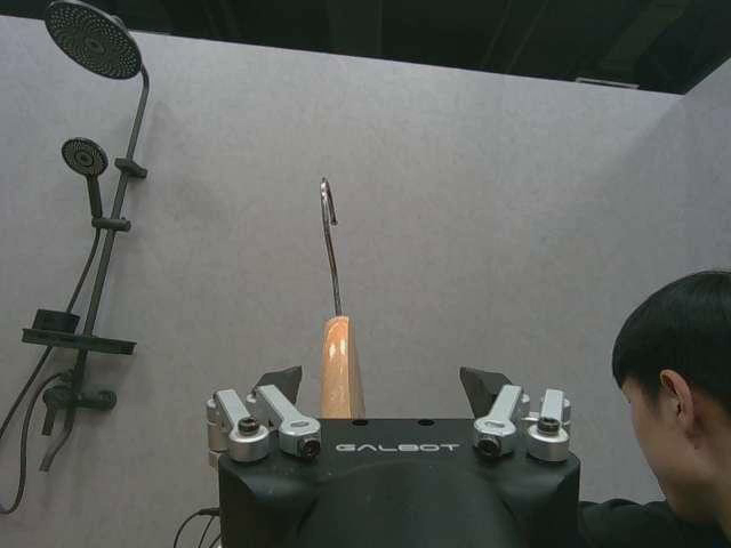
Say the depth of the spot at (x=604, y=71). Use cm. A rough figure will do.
around 384 cm
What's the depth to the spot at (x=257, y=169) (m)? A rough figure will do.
around 1.49 m
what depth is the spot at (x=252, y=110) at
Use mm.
around 1527 mm
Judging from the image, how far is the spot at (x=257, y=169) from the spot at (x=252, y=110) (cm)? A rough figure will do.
around 22 cm
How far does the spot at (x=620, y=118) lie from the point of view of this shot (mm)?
around 1541 mm
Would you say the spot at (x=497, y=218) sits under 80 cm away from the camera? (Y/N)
N
